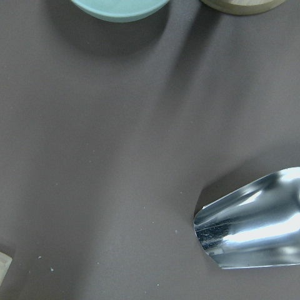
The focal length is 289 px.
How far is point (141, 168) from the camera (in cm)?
31.3
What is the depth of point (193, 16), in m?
0.30
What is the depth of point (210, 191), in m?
0.31
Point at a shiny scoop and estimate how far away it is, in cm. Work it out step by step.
Pixel: (268, 219)
Edges: (260, 177), (265, 267)
Size in pixels = sqrt((265 - 260)^2 + (267 - 177)^2) = 90 px
Physical size ≈ 9.4 cm
Distance from the camera = focal length * physical size / size in pixels = 289 * 9.4 / 90 = 30.2 cm
